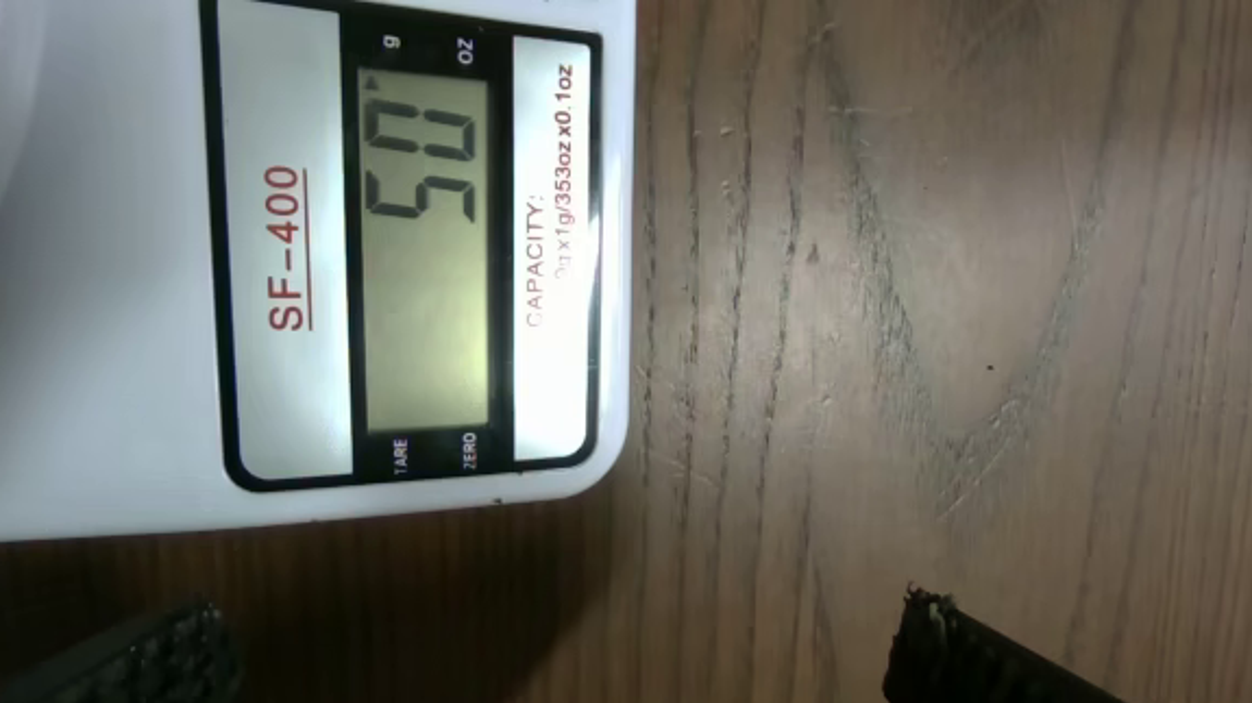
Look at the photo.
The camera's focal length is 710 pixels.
How about the display located at column 425, row 214, does it exceed 0.04 metres across?
[1] No [2] Yes
[1] No
